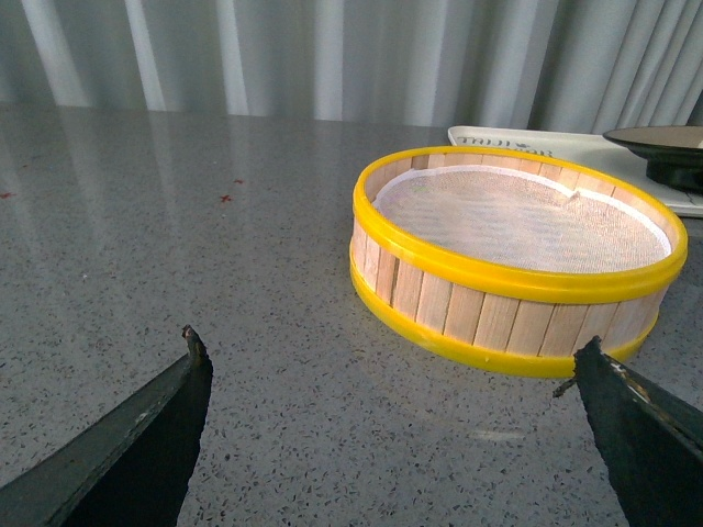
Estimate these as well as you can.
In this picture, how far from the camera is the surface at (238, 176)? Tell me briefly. 49.6 cm from the camera.
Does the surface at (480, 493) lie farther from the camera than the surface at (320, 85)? no
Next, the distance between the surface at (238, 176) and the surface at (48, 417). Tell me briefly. roughly 33.8 cm
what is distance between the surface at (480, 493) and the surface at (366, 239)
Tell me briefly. Close to 15.3 cm.
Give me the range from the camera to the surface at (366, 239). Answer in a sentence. Its depth is about 27.7 cm.
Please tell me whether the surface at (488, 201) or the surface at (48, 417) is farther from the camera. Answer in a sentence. The more distant is the surface at (488, 201).
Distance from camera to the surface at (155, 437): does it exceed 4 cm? yes
